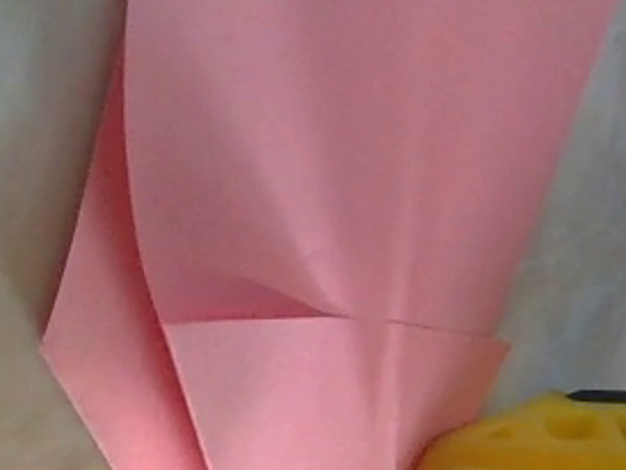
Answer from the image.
Query: closer one? the surface at 275,208 / the surface at 471,128
Tell me briefly.
Result: That would be the surface at 275,208.
Query: Between the surface at 275,208 and the surface at 624,90, what's the distance? No need to be exact. Tell me briefly.
Result: My estimate is 10 centimeters.
Query: Tell me the distance between the camera and the surface at 263,110. No need to be exact. Tell me briefly.
Result: Its depth is about 10 centimeters.
Query: Report the depth value at the surface at 624,90. No need to be exact. Tell me briefly.
Result: Roughly 18 centimeters.
Query: Compared with the surface at 33,240, is the surface at 572,327 farther from the camera? (yes/no)
Result: Yes
Query: Depth estimate for the surface at 126,468, please. No need to be exact. Tell me briefly.
Result: It's about 10 centimeters away.
Query: Give the 3D distance separating the surface at 471,128 and the surface at 263,110. No need to be exact. Tell me briefly.
Result: 5 centimeters
